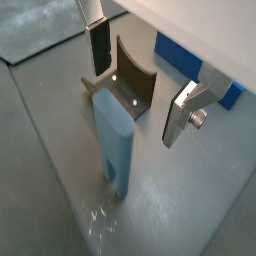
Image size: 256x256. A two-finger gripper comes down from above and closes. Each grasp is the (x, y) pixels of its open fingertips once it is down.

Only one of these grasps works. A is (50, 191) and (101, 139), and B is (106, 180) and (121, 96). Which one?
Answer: B

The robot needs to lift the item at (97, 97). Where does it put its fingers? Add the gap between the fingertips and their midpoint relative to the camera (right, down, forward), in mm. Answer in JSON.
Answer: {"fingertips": [[86, 127], [142, 139]], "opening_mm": 67, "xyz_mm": [-13, 5, 181]}

